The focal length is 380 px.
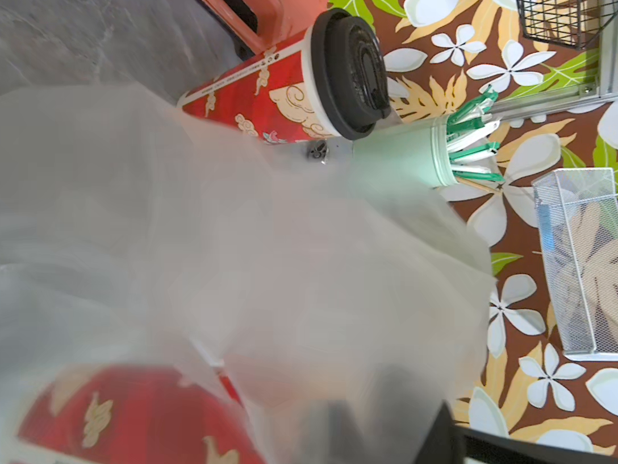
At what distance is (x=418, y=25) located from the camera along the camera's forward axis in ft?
2.04

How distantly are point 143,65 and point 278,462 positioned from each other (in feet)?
1.10

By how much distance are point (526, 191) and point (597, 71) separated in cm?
23.1

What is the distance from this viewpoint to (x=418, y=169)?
57.6 cm

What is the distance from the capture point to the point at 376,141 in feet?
2.04

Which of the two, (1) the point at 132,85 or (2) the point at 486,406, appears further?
(2) the point at 486,406

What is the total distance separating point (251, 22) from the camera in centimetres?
39.7

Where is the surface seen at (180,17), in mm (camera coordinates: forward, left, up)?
(361, 122, 193)

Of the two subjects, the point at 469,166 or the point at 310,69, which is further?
the point at 469,166

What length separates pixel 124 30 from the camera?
315 millimetres

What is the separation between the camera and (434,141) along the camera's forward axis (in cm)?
55.3

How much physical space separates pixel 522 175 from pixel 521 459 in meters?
0.72

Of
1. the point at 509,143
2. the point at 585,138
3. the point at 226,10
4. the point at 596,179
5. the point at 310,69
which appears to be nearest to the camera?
the point at 310,69

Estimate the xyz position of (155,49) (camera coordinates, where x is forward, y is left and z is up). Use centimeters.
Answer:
(33.9, 13.6, 15.3)

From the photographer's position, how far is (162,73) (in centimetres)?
34.2

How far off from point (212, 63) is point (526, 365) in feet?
2.22

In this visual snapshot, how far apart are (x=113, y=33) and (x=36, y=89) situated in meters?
0.08

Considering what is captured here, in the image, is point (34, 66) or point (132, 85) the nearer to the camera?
point (34, 66)

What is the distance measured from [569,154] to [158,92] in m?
0.74

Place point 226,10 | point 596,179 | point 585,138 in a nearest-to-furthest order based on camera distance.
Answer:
point 226,10 < point 596,179 < point 585,138

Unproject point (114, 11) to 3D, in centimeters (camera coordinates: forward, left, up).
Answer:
(30.9, 15.7, 16.8)

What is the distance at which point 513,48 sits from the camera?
642mm

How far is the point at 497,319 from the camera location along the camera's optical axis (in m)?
0.72
